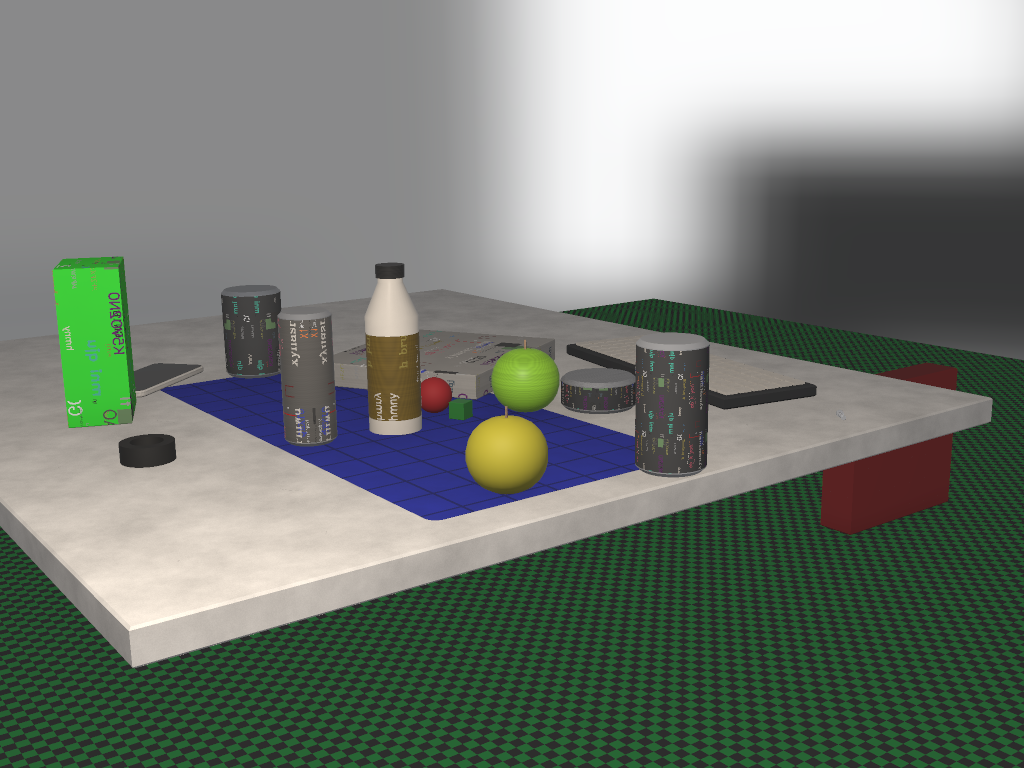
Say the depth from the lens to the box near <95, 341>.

125 centimetres

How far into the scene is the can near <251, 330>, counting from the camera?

147 centimetres

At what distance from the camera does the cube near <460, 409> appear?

126 centimetres

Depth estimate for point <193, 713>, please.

235 centimetres

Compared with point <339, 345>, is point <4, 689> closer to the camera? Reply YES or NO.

NO

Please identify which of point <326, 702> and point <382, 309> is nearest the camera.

point <382, 309>

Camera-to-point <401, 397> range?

120 centimetres

